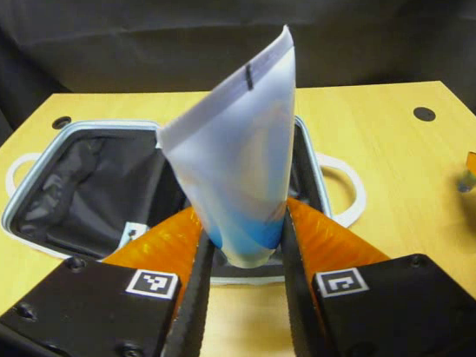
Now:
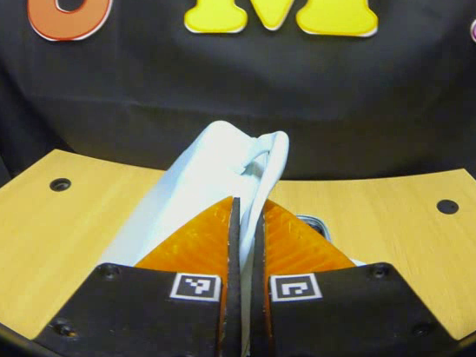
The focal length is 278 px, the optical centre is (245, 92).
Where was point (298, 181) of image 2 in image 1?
hidden
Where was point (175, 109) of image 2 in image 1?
[161, 30]
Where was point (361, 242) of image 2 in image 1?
[342, 145]
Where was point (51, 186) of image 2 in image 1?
[54, 126]
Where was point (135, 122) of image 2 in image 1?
[125, 49]
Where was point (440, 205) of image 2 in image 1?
[417, 112]
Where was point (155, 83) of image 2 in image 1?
[138, 11]
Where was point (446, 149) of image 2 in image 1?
[417, 58]
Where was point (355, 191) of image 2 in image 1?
[333, 96]
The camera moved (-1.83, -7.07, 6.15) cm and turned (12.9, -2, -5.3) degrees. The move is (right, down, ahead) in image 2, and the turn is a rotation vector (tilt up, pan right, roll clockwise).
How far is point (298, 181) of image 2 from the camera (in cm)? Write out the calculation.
Match in image 1: hidden, so can't triangulate
Estimated depth: about 56.5 cm
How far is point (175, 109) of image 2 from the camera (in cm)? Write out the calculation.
Match in image 1: (161, 30)
Lens distortion: too large to triangulate
Estimated depth: about 53.1 cm
